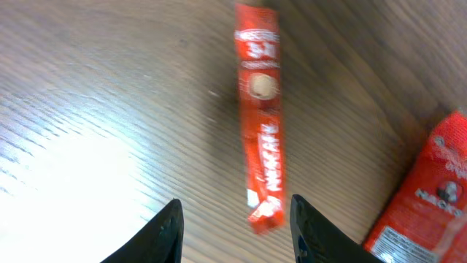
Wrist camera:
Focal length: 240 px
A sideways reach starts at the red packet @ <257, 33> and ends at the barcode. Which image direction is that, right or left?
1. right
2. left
1.
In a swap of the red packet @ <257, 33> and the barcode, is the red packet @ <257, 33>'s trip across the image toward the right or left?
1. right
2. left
1.
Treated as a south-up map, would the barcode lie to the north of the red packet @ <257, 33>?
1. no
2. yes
2.
